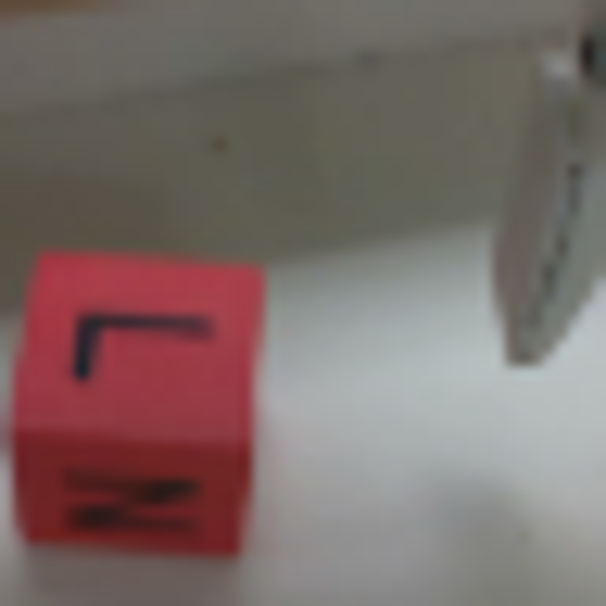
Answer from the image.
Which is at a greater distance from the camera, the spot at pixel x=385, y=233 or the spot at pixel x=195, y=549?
spot at pixel x=385, y=233
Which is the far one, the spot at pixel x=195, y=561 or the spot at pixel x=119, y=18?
spot at pixel x=119, y=18
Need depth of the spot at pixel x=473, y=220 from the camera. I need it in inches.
10.3
